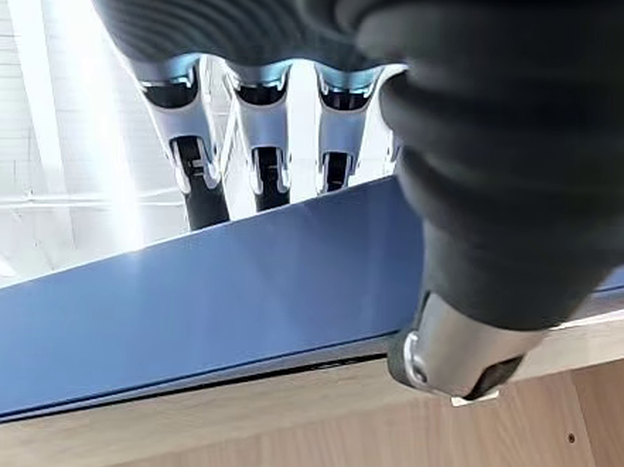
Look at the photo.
(1) In three-dimensional space, how far apart are the point at (265, 362) and the point at (525, 105)? (Unit: m) A rough figure will do.
Solution: 0.08 m
(2) How much distance separates the camera from the point at (177, 353)? (Unit: m) A rough figure will do.
Solution: 0.10 m
(3) How far away from the viewer does the point at (293, 23) sit? (Unit: m) A rough figure will do.
Solution: 0.09 m
